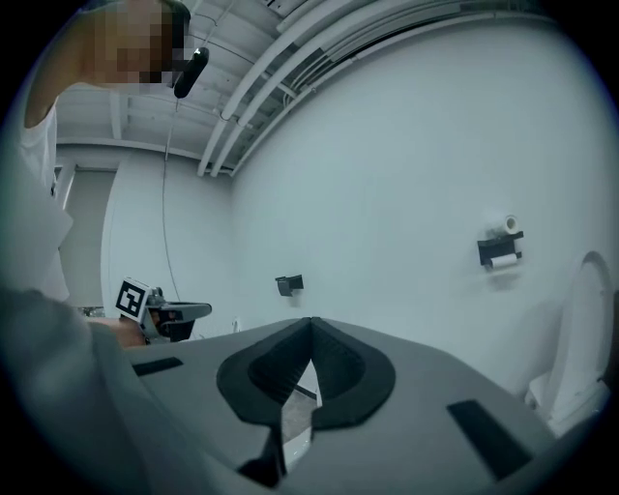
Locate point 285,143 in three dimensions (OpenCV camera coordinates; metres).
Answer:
(-0.223, -0.910, 1.148)

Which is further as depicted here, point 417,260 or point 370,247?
point 370,247

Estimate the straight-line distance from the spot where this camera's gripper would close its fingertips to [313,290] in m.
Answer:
0.86

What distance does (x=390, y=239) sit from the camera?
0.63 meters

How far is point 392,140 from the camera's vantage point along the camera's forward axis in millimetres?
601

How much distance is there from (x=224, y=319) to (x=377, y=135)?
2.21 m

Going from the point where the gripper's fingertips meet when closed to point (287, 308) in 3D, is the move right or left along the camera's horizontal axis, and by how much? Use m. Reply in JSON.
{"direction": "left", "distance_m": 0.175}

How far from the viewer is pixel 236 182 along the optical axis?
1829mm

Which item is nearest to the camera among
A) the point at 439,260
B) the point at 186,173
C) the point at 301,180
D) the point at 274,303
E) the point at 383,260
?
the point at 439,260

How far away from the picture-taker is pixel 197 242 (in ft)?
4.89

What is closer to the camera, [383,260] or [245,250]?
[383,260]

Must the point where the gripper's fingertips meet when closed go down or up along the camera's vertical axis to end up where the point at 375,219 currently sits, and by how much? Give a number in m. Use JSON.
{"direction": "up", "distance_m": 0.176}

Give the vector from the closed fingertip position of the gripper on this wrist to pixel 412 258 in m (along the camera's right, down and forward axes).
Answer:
(0.457, 0.008, 0.461)

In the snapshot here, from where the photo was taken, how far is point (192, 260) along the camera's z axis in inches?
55.53

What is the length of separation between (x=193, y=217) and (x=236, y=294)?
110.6cm

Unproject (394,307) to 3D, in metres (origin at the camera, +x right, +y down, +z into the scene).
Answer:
(0.397, 0.301, 0.608)

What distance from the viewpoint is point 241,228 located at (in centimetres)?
165.0

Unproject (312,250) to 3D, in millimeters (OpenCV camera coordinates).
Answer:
(14, 40, 936)

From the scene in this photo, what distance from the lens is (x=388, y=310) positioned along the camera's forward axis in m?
0.62

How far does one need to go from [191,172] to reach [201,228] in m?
0.84

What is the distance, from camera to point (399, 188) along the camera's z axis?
0.60 metres

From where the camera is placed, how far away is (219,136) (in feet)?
3.79

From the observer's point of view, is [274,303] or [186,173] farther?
[186,173]

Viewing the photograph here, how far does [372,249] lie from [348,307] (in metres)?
0.35

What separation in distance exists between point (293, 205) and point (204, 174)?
65.71 inches

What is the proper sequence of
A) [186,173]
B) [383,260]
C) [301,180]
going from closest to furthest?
[383,260]
[301,180]
[186,173]

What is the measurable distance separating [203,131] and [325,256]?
7.117 ft
